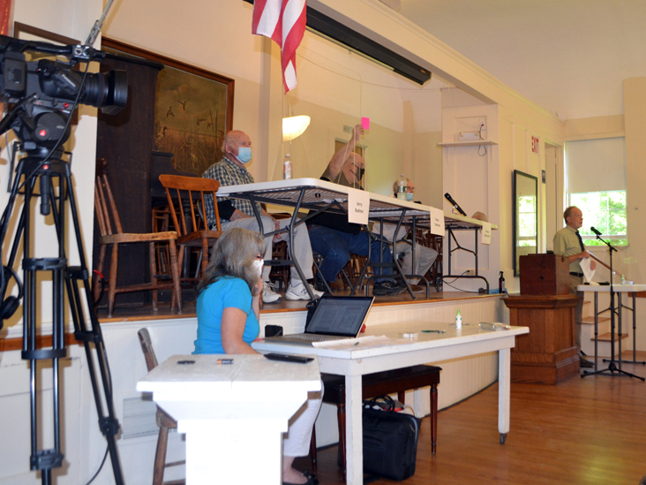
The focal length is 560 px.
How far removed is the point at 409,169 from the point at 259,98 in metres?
3.78

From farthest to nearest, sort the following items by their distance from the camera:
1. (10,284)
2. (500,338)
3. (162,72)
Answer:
(162,72) → (500,338) → (10,284)

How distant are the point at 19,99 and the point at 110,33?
14.4 ft

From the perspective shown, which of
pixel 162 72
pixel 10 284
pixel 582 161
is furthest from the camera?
pixel 582 161

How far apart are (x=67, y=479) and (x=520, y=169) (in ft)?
20.9

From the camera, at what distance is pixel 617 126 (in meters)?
8.13

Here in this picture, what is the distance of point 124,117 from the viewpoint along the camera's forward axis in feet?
10.4

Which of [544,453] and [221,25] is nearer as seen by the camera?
[544,453]

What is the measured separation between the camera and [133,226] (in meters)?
3.23

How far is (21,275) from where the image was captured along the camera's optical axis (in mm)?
2086

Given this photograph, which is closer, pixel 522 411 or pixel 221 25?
pixel 522 411

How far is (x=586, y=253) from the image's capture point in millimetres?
5903

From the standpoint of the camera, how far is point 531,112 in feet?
25.0

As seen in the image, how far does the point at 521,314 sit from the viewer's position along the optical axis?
17.5 feet

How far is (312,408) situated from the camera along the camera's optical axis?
7.37 ft

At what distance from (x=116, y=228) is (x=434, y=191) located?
7.45 metres

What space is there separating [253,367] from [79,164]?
134 cm

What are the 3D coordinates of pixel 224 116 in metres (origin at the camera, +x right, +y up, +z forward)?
(-1.14, 1.46, 6.47)

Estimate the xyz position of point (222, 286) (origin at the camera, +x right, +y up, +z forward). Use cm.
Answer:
(-38, -17, 213)

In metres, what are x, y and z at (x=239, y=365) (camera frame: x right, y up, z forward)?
(-0.21, -0.30, 1.38)

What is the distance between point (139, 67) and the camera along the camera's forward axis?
3.28m

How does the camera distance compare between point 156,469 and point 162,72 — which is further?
point 162,72

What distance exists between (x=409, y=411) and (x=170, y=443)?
151cm
